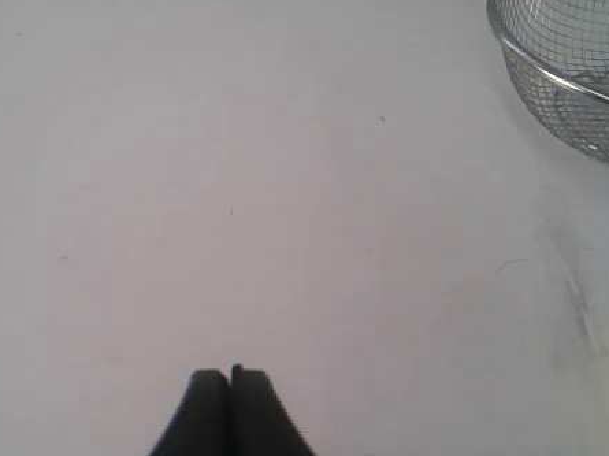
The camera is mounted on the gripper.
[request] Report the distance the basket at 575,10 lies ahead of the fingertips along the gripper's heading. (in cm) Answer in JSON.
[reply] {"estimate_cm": 34.4}
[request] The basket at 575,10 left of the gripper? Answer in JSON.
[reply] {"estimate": false}
